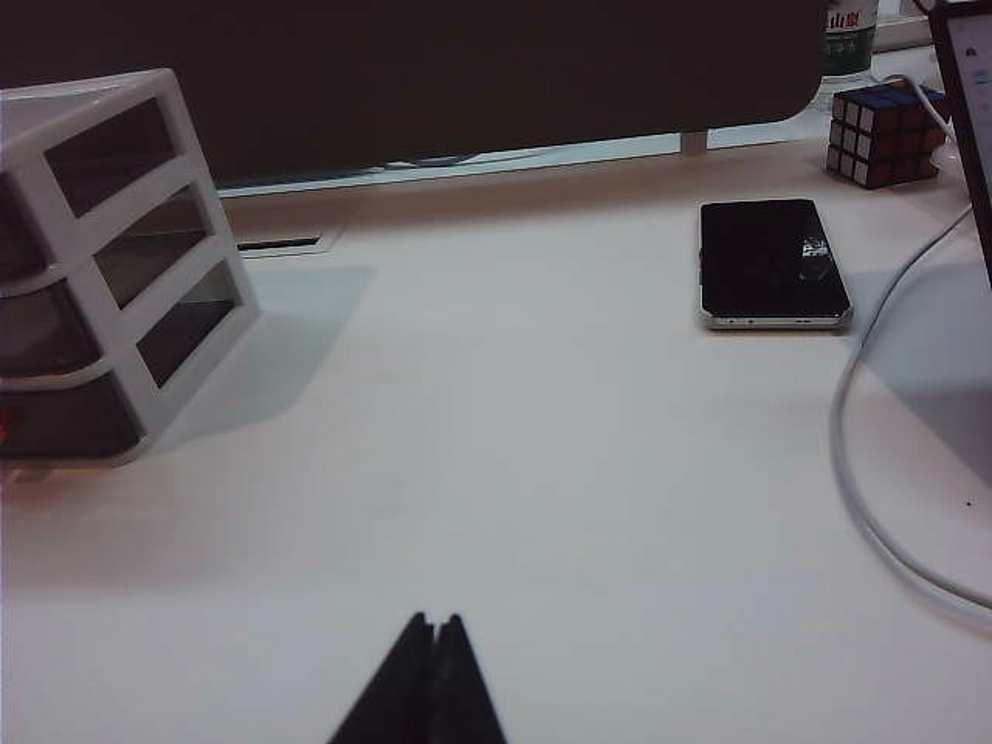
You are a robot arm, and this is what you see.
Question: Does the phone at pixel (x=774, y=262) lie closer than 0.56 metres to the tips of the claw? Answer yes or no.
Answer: Yes.

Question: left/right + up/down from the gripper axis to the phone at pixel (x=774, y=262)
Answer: Right: 0.155 metres; down: 0.076 metres.

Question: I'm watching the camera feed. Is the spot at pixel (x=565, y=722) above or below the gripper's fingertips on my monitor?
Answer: Below.

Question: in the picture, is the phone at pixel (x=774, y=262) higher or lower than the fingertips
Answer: Higher.

